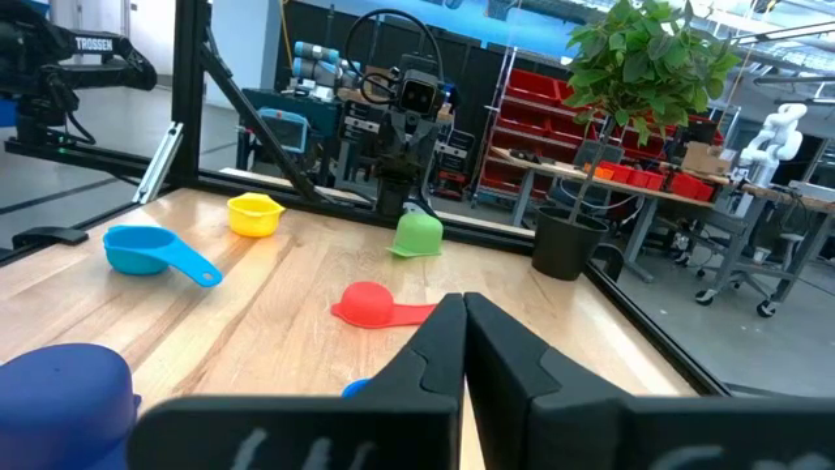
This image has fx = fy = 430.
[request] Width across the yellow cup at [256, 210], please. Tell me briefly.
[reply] It measures about 6.3 cm.
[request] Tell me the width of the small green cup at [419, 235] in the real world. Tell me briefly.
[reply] Approximately 7.1 cm.
